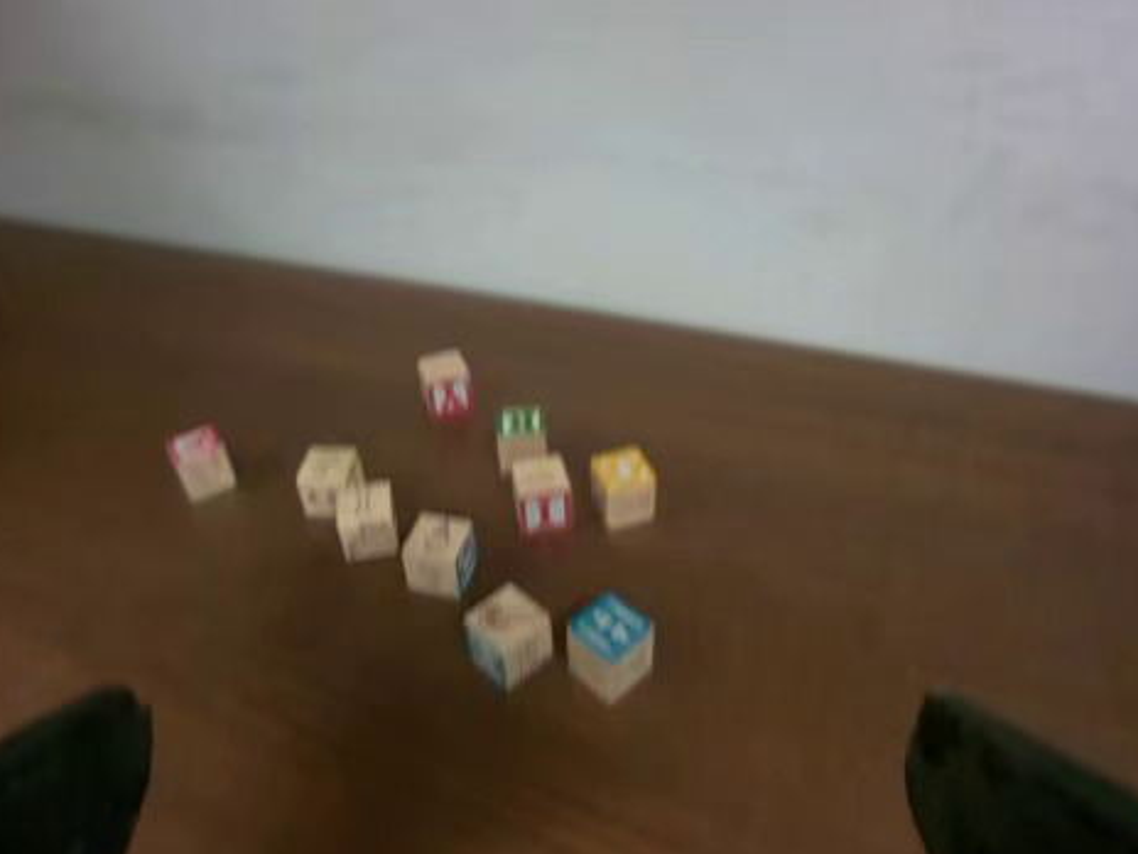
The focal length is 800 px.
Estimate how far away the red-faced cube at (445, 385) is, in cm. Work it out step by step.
True span ≈ 4.6 cm
Endpoints: (442, 351), (448, 417)
Span in pixels = sqrt((448 - 442)^2 + (417 - 351)^2) = 66 px
Distance from the camera = focal length * true span / span in pixels = 800 * 4.6 / 66 = 55.8 cm
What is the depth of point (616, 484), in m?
0.45
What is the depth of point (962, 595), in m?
0.41
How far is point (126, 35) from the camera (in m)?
0.70
